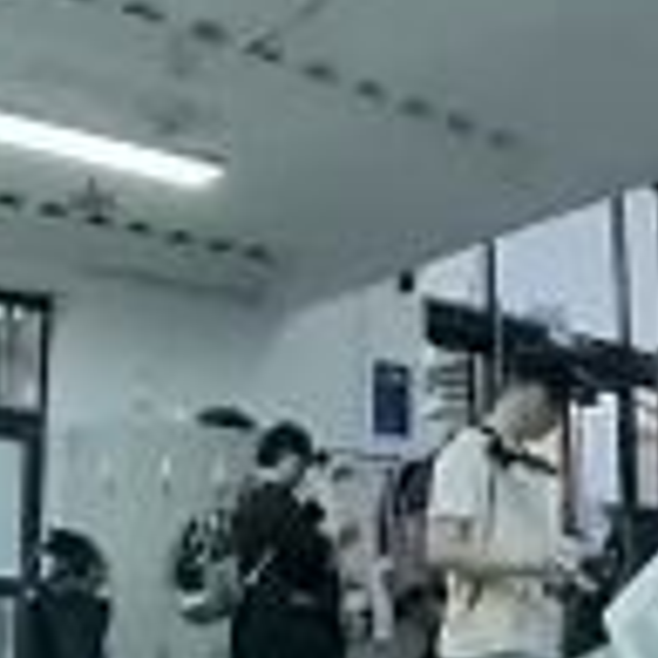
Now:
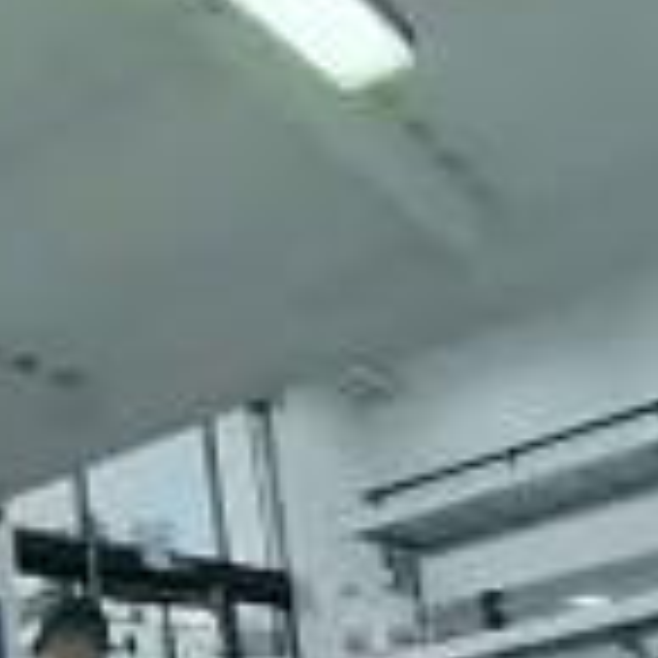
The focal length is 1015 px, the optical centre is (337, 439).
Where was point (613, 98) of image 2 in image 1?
out of view
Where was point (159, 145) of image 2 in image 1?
out of view
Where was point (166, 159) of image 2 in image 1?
out of view
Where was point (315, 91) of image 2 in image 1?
out of view
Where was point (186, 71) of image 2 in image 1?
out of view
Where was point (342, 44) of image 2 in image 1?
out of view
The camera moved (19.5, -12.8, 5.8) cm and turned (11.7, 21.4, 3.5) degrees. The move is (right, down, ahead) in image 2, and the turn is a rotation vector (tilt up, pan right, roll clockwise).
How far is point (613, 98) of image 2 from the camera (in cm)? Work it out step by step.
Match in image 1: out of view, so can't triangulate
Depth ≈ 307.2 cm
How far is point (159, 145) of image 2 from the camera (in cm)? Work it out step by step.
Match in image 1: out of view, so can't triangulate
Depth ≈ 298.0 cm
